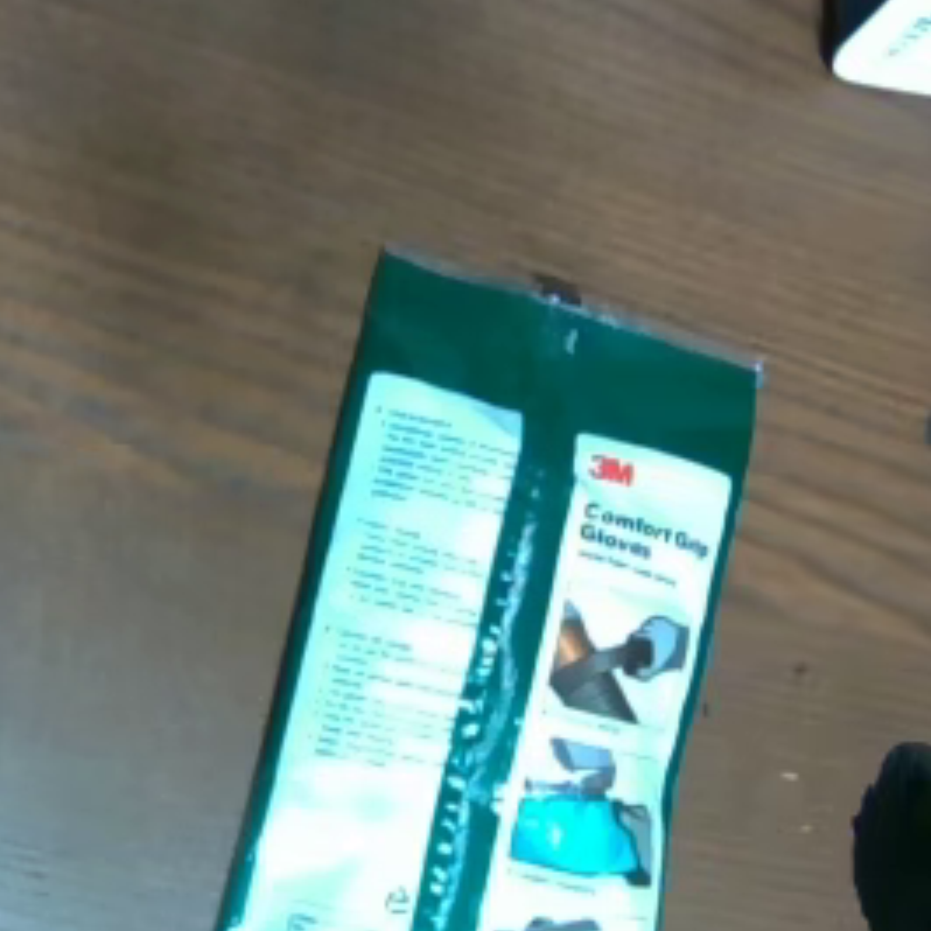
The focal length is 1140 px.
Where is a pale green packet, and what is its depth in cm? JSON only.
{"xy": [488, 694], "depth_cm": 34.8}
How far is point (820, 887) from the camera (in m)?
0.38
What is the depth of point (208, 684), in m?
0.34
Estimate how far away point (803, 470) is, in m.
0.40
